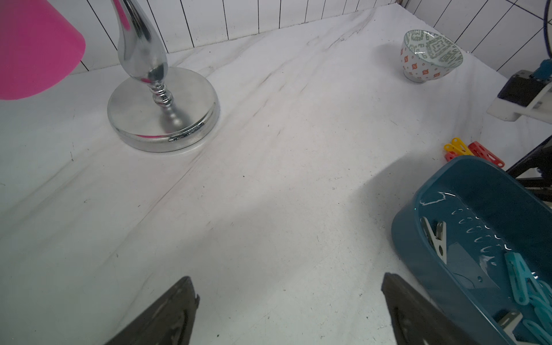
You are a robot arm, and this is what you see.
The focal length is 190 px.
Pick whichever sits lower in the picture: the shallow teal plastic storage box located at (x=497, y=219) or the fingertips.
the fingertips
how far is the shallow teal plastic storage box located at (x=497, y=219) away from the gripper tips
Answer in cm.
33.5 cm
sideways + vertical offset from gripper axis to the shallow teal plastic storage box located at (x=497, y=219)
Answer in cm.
right by 29.1 cm, then down by 8.3 cm
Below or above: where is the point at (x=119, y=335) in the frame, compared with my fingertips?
below
